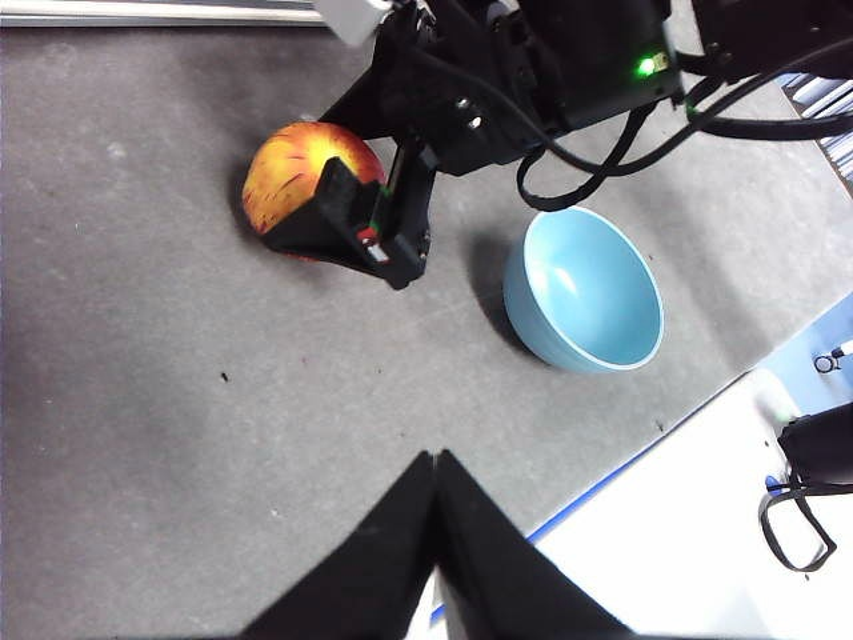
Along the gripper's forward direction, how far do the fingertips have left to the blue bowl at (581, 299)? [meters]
0.336 m along the approach axis.
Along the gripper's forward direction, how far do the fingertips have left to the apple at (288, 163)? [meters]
0.212 m along the approach axis.
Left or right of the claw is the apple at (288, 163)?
My answer: left.
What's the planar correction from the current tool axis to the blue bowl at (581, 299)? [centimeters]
Go 11.0 cm to the right and 7.6 cm down.
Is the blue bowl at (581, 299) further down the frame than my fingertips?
No.
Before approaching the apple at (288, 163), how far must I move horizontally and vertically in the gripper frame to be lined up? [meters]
The alignment correction needed for the apple at (288, 163) in gripper coordinates is 0.076 m to the left and 0.038 m up.
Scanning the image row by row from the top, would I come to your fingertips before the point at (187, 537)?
Yes.
